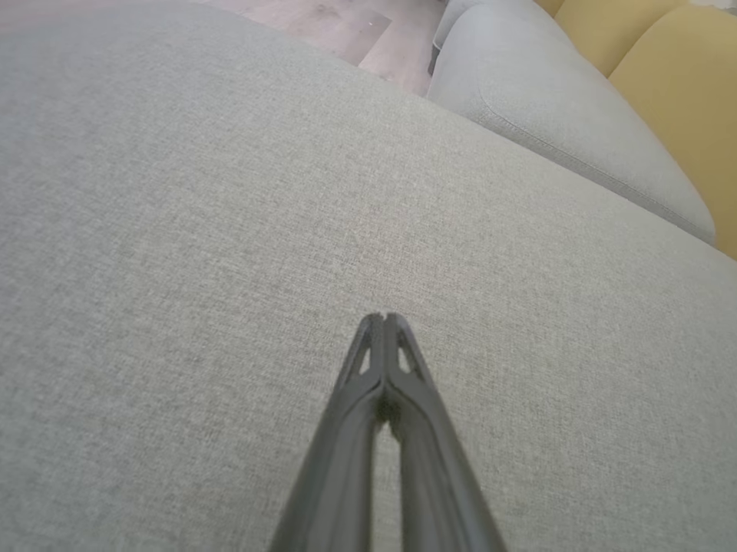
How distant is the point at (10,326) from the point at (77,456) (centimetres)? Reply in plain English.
Measured in 3D, the distance from the point at (77,456) to the point at (10,326) is 5.4 centimetres.

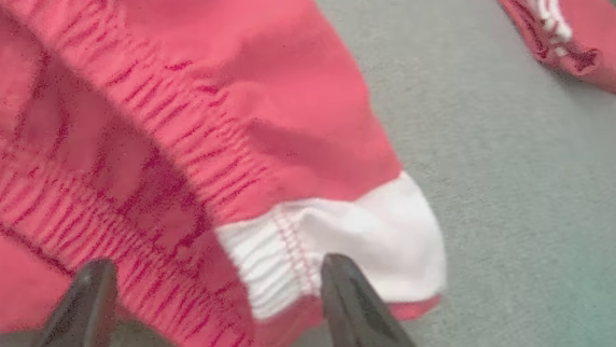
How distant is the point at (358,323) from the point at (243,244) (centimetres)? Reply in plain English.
Measured in 3D, the distance from the point at (243,244) to the point at (358,323) is 2.9 centimetres.

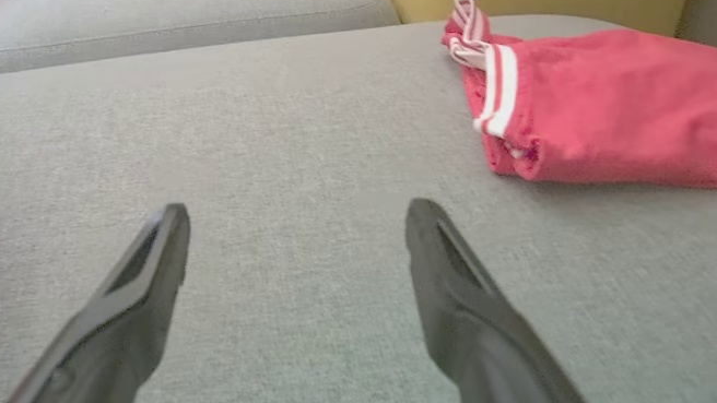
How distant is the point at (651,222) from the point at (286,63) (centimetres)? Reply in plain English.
Measured in 3D, the distance from the point at (286,63) to the point at (651,222) is 25.2 centimetres.

